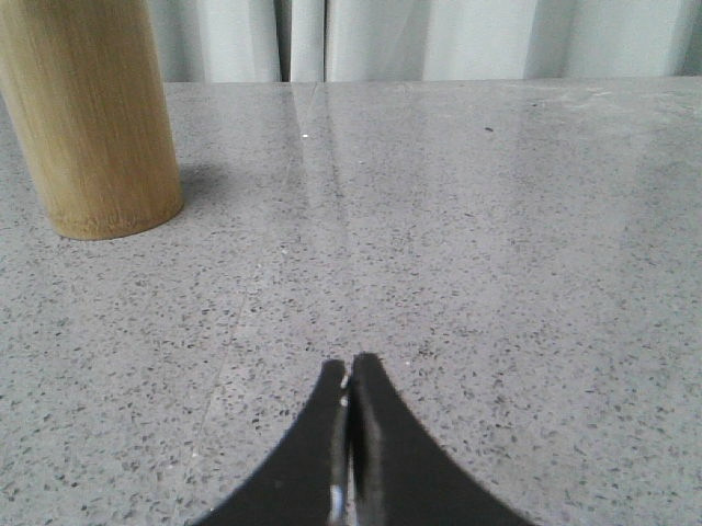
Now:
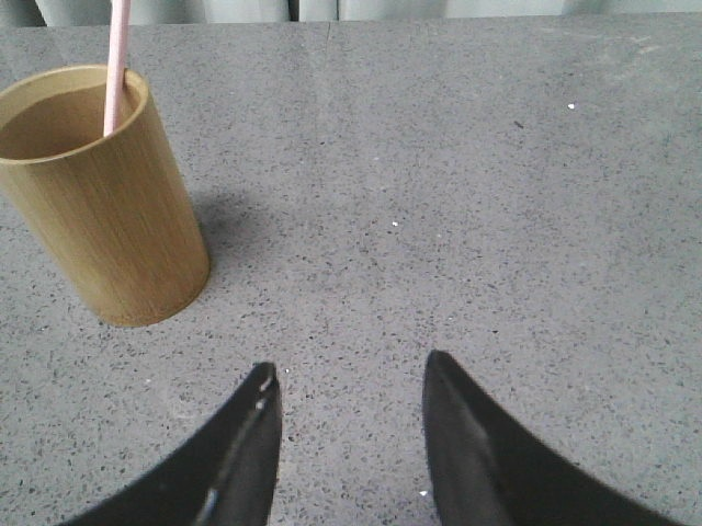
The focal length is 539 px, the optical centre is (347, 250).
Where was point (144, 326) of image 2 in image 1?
[107, 239]
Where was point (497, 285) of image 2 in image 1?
[474, 214]
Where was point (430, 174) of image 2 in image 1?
[406, 155]
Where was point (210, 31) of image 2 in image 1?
[207, 86]
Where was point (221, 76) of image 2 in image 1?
[214, 106]
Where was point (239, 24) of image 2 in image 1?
[235, 83]
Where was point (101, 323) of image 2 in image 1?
[62, 238]
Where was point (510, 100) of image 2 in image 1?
[480, 118]
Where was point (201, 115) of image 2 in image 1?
[191, 125]
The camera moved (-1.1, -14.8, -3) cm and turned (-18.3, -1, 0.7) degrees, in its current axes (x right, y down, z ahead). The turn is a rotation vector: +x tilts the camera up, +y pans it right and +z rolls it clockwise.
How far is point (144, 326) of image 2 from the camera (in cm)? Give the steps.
In image 1: (107, 239)
Lens distortion: small
Corrected for the turn = (107, 239) rotated by (18.3, 1, -0.7) degrees = (103, 63)
Parallax in y = 63 − 326 = -263 px
Pixels from centre = 63 − 250 = -187 px
Depth = (focal length × move down − pixels from centre × move ahead) ÷ parallax = (539 × (-14.8) − (-187) × (-3)) ÷ (-263) = (-7977.2 − 561) ÷ (-263) = -8538.2 ÷ (-263) = 32.5 cm
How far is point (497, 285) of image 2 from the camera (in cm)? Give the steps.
In image 1: (474, 214)
Lens distortion: small
Corrected for the turn = (474, 214) rotated by (18.3, 1, -0.7) degrees = (493, 28)
Parallax in y = 28 − 285 = -257 px
Pixels from centre = 28 − 250 = -222 px
Depth = (focal length × move down − pixels from centre × move ahead) ÷ parallax = (539 × (-14.8) − (-222) × (-3)) ÷ (-257) = (-7977.2 − 666) ÷ (-257) = -8643.2 ÷ (-257) = 33.6 cm
